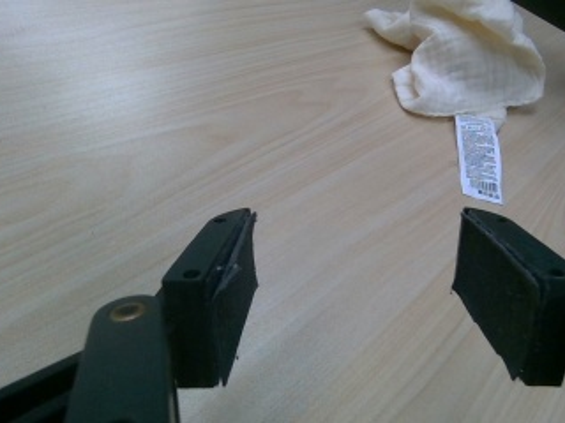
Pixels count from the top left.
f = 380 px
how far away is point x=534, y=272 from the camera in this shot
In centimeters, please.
Depth: 6.7 centimeters.

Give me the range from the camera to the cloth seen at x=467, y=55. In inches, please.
That's 11.6 inches.

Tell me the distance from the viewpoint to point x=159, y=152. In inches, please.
8.3 inches from the camera.

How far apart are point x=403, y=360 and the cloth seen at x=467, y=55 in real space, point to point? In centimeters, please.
They're about 25.0 centimeters apart.

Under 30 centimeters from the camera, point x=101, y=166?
yes

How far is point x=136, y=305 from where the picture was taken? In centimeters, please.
That's 7.0 centimeters.

